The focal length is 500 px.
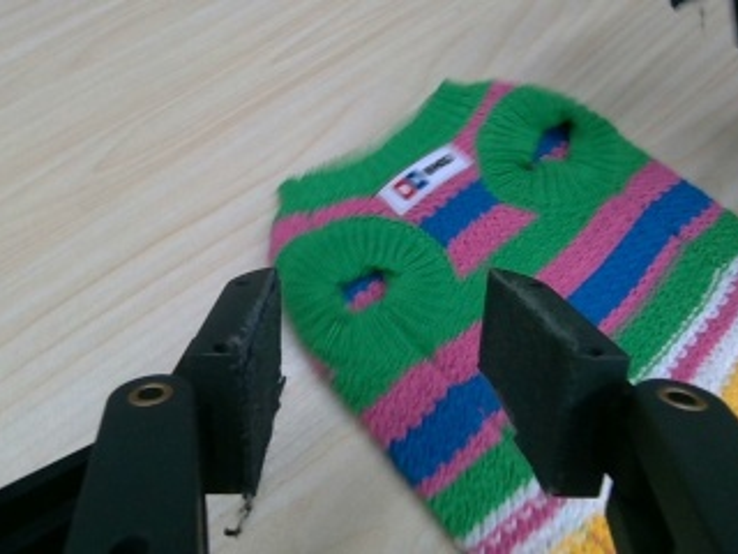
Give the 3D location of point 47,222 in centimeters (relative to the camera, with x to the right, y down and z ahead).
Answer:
(-13.3, -2.2, 19.8)

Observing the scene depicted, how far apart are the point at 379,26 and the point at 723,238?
0.601 feet

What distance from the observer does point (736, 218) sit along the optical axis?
19.5 centimetres

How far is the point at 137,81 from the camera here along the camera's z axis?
0.24 meters

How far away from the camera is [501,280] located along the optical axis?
10.0 centimetres

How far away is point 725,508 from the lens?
0.05 m

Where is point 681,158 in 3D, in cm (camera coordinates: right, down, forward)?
(13.4, -5.1, 22.2)

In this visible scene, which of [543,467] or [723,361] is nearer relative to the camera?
[543,467]

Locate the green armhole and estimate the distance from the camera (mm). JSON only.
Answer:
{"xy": [365, 285], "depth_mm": 181}

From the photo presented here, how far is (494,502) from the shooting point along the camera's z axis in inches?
5.89

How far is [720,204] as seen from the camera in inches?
8.33

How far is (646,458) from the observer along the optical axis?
2.52 inches

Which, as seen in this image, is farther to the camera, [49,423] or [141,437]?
[49,423]

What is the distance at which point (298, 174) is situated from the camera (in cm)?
21.3

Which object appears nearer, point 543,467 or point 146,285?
point 543,467

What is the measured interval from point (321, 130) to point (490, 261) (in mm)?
97

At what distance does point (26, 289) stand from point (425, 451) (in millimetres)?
160

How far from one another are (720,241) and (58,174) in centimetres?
26.7
